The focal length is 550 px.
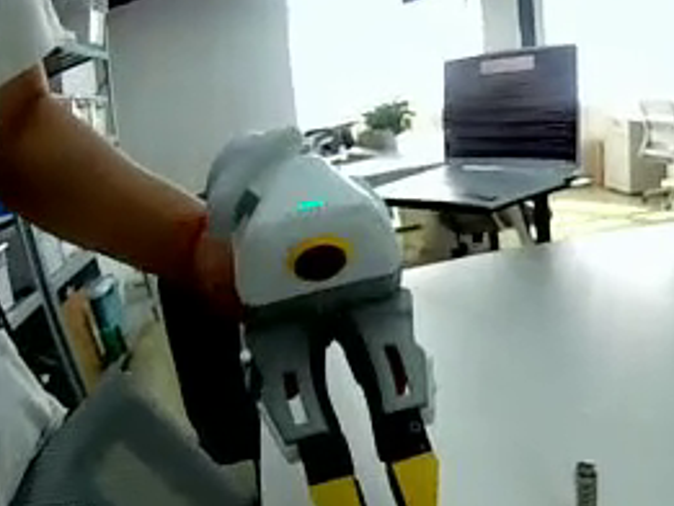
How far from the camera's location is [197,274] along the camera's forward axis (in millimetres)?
327

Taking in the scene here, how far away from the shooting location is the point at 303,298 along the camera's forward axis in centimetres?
25.5

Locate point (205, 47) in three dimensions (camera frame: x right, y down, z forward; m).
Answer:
(-1.116, -1.608, 4.037)

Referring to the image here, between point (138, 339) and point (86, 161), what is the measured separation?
9.869ft

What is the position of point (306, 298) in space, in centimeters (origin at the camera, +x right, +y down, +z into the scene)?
(-1.4, 2.0, 25.6)

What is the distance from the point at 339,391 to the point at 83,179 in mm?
331

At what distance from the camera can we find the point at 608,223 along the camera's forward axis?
355.0cm

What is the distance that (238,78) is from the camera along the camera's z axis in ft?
13.503

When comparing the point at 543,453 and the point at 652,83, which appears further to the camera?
the point at 652,83

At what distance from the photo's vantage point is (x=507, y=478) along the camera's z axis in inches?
14.19

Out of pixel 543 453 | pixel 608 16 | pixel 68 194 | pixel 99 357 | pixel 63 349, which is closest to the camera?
pixel 68 194

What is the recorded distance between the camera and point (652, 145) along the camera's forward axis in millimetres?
3919

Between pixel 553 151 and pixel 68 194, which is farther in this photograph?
pixel 553 151

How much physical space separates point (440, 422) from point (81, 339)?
211.9 cm

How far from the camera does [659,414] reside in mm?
385

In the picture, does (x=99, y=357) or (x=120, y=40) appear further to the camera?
(x=120, y=40)

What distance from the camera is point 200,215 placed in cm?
34.5

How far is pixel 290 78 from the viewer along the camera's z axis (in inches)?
163.27

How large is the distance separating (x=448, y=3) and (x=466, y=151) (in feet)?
11.608

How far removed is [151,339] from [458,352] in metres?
2.791

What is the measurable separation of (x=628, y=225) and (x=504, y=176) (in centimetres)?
296.6

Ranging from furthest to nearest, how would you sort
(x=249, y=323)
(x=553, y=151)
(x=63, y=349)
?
(x=63, y=349)
(x=553, y=151)
(x=249, y=323)

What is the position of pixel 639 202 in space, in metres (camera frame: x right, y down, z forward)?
(2.403, -0.496, 3.991)
